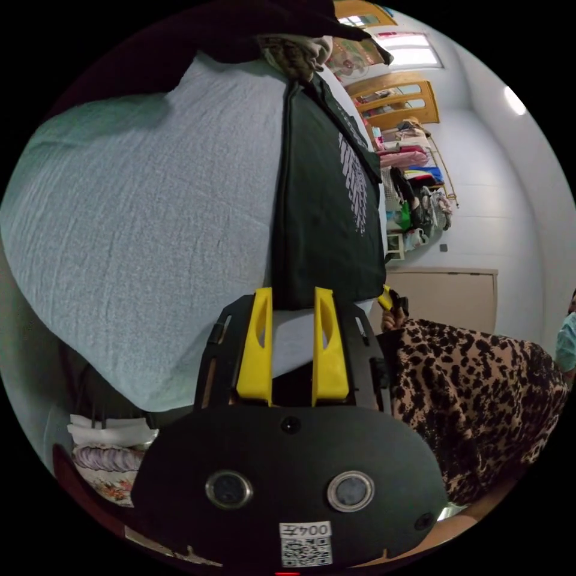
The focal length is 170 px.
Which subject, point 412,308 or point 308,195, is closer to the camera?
point 308,195

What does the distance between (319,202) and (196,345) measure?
0.846 feet

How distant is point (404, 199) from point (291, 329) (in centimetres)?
211.2

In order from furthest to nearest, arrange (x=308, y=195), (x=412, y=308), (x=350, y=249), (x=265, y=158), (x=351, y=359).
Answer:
(x=412, y=308) → (x=350, y=249) → (x=308, y=195) → (x=265, y=158) → (x=351, y=359)

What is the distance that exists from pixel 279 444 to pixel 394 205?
2.127m

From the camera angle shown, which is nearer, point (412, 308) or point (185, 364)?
point (185, 364)

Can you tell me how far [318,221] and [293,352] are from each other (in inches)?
7.72

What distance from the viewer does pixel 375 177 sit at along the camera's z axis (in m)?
0.532

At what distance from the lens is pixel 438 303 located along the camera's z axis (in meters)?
1.648

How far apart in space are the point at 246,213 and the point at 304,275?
0.103 meters

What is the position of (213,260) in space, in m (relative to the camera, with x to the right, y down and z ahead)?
(-0.065, -0.028, 0.135)

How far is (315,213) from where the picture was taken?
0.239 metres

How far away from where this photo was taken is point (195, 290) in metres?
0.126

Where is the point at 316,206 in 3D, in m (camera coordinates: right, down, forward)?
(0.042, -0.136, 0.240)

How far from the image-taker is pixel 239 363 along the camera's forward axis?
0.071 meters

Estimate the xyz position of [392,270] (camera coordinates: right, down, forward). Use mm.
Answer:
(1467, -328, 2149)

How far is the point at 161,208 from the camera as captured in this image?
0.096m

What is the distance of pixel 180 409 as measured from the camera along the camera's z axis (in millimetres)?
125

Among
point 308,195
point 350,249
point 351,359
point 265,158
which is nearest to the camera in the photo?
point 351,359

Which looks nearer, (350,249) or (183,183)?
(183,183)

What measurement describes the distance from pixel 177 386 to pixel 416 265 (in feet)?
8.503

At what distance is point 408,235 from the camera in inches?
68.10

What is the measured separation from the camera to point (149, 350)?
9.9 cm
